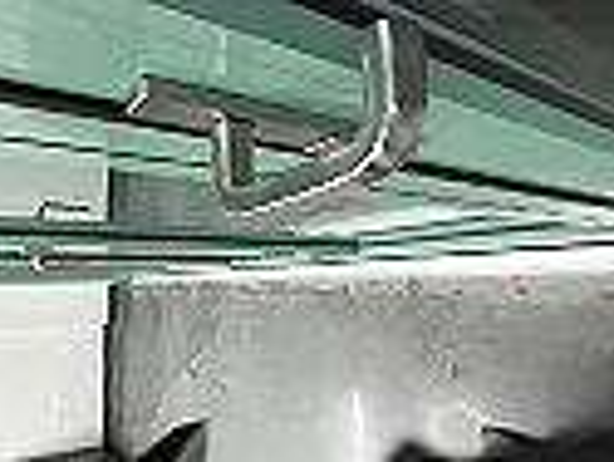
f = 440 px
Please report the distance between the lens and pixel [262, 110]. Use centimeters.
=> Approx. 23.9 cm.
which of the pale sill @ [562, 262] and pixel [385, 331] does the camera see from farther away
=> Pixel [385, 331].
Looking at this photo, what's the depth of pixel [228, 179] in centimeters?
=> Approx. 23.3 cm.
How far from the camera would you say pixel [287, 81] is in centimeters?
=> Approx. 21.6 cm.
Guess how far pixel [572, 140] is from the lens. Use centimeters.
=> Approx. 33.6 cm.
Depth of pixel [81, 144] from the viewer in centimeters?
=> Approx. 27.8 cm.
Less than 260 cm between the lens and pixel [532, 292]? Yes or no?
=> Yes.
